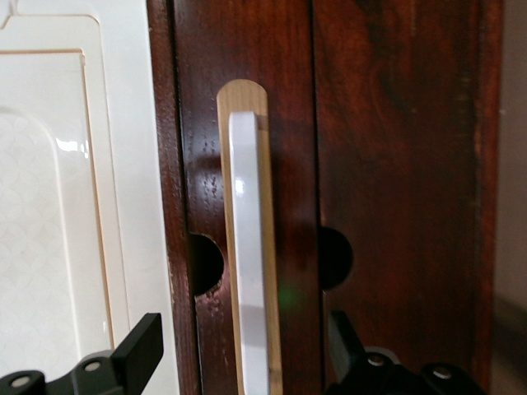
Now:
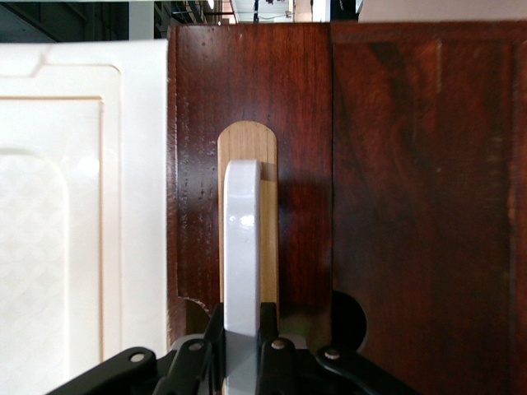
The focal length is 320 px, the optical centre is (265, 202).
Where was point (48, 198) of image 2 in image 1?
[36, 157]
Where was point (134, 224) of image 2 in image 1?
[128, 177]
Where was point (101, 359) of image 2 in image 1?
[107, 308]
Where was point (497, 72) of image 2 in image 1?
[466, 14]
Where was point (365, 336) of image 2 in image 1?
[351, 266]
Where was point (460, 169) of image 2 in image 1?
[433, 109]
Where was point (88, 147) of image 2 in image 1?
[73, 103]
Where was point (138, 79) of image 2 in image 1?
[119, 30]
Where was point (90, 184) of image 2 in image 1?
[79, 140]
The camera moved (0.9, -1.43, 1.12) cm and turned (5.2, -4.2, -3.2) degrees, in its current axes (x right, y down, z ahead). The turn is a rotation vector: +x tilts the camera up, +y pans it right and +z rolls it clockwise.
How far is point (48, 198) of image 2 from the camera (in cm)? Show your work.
In image 1: (36, 157)
Lens distortion: small
Corrected for the turn = (36, 157) rotated by (-5.2, 4.2, 3.2) degrees = (74, 176)
Shift in x = 74 - 48 = 26 px
Pixels from centre = 74 - 265 = -191 px
Depth = (focal length * move right - pixels from centre * move ahead) / shift = (320 * 0.9 - (-191) * 1.12) / 26 = (288 - (-213.92)) / 26 = 501.92 / 26 = 19.3 cm
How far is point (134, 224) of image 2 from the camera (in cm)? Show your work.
In image 1: (128, 177)
Lens distortion: small
Corrected for the turn = (128, 177) rotated by (-5.2, 4.2, 3.2) degrees = (156, 200)
Shift in y = 200 - 224 = -24 px
Pixels from centre = 200 - 202 = -2 px
Depth = (focal length * move down - pixels from centre * move ahead) / shift = (320 * (-1.43) - (-2) * 1.12) / (-24) = (-457.6 - (-2.24)) / (-24) = -455.36 / (-24) = 19.0 cm
